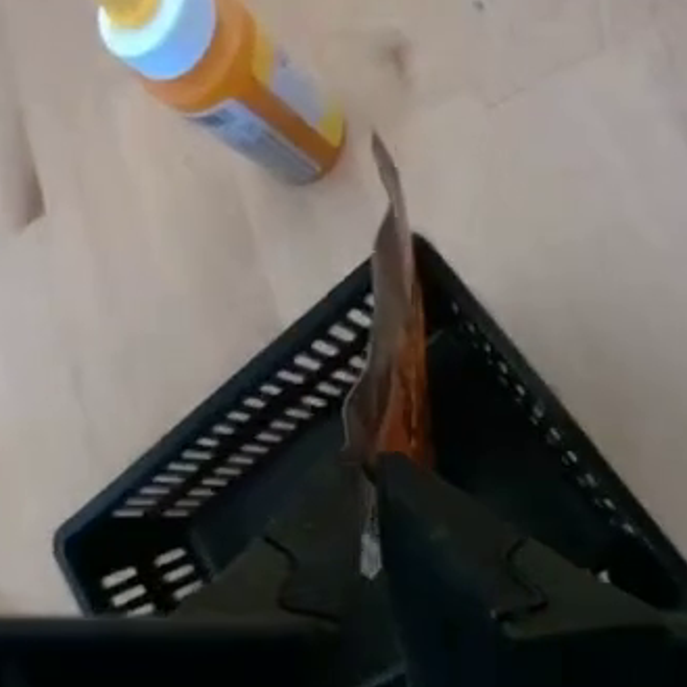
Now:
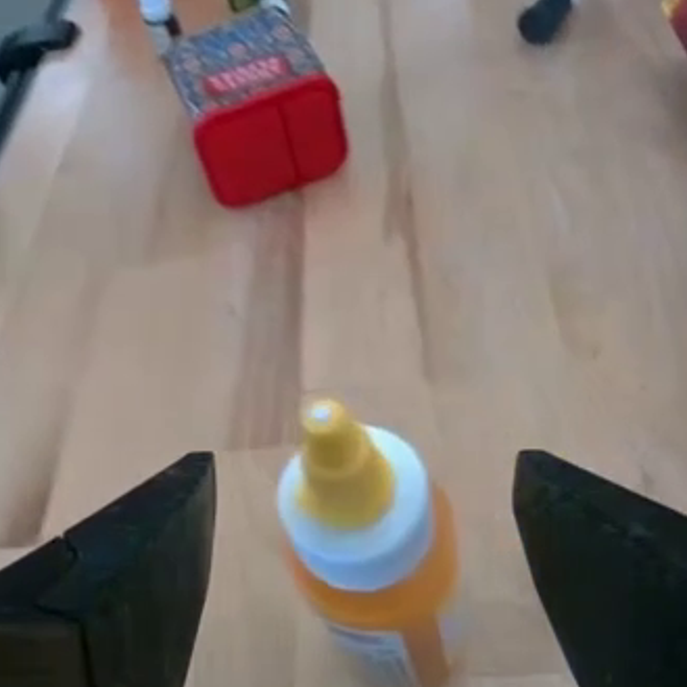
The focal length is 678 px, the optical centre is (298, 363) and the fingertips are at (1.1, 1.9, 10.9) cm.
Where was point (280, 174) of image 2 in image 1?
out of view
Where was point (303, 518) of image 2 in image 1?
[115, 33]
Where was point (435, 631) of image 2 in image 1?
[264, 88]
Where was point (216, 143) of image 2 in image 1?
out of view
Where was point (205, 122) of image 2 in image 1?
out of view
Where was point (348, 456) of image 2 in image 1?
out of view
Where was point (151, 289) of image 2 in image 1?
out of view
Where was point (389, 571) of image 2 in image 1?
[187, 45]
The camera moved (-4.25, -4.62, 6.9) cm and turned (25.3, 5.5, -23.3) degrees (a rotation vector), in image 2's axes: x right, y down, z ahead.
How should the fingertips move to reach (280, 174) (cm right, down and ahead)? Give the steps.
In image 1: out of view, so can't triangulate
Estimated depth ≈ 30.7 cm
Right of the camera = (x - centre x) × depth / focal length = (280 - 298) × 30.7 / 678 = -0.8 cm
Down from the camera = (y - centre y) × depth / focal length = (174 - 363) × 30.7 / 678 = -8.6 cm
Offset = (right, down, depth) - fingertips = (-0.8, -8.6, 30.7) - (1.1, 1.9, 10.9) = (-1.9, -10.5, 19.8) cm
Between the fingers? no
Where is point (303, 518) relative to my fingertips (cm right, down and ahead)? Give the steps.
In image 1: (115, 33)
Lens distortion: small
With the camera's turn undone = (115, 33) rotated by (-25.3, -5.5, 23.3) degrees = (146, 293)
Parallax in y = 293 - 518 = -225 px
Pixels from centre = 293 - 363 = -70 px
Depth = (focal length × move down - pixels from centre × move ahead) / parallax = (678 × (-4.62) - (-70) × 6.9) / (-225) = (-3132.36 - (-483)) / (-225) = -2649.36 / (-225) = 11.8 cm
Right of the camera = (x - centre x) × depth / focal length = (303 - 298) × 11.8 / 678 = 0.1 cm
Down from the camera = (y - centre y) × depth / focal length = (518 - 363) × 11.8 / 678 = 2.7 cm
Offset = (right, down, depth) - fingertips = (0.1, 2.7, 11.8) - (1.1, 1.9, 10.9) = (-1.0, 0.8, 0.9) cm
Between the fingers? maybe
